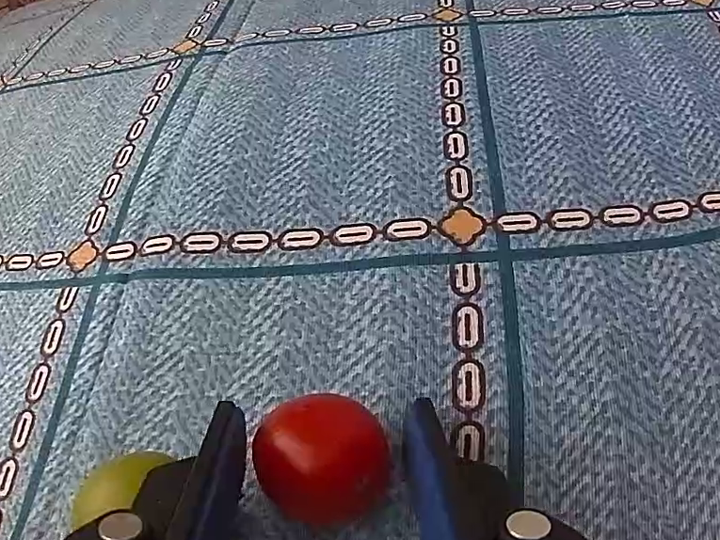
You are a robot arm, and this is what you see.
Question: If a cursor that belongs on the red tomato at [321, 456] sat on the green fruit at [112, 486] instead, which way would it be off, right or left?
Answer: left

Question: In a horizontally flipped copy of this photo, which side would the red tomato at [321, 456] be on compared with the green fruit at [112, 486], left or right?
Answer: left

